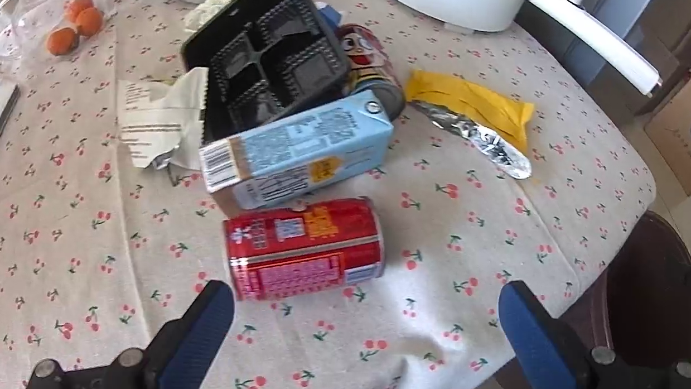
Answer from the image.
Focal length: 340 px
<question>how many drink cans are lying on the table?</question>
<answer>there are two cans.</answer>
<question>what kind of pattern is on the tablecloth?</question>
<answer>small red cherries with green leaves</answer>
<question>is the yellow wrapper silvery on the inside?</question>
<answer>yes, it's silvery</answer>
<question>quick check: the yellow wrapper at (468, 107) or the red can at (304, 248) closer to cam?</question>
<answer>The red can.</answer>
